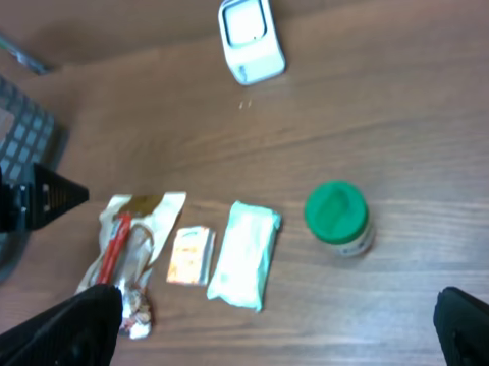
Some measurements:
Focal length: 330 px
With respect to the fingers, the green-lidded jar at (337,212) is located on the right.
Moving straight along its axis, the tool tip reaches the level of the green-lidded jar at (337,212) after 22 cm.
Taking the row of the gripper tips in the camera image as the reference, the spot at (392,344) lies below it.
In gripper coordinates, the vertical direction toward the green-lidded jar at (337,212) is down.
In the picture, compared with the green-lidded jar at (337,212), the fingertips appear lower.
